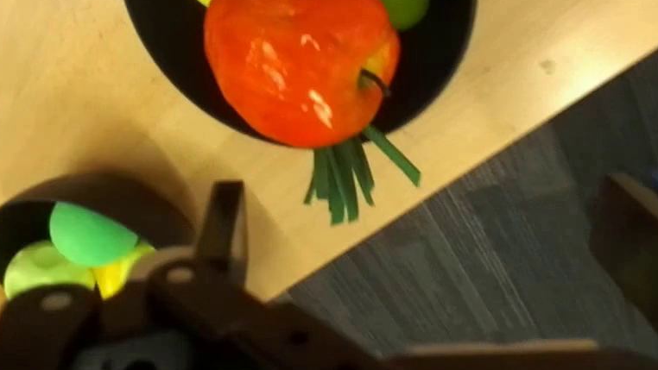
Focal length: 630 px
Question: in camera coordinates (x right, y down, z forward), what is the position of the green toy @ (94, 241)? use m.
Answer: -0.164, 0.041, 0.435

